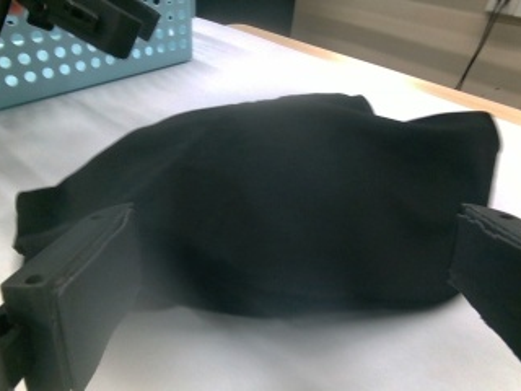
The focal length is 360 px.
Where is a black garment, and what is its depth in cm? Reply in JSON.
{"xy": [245, 232], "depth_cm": 16.6}
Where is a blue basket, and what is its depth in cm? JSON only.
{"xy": [39, 64], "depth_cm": 30.9}
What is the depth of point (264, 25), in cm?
116.4
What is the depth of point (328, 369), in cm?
14.8
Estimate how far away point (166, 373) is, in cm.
14.4
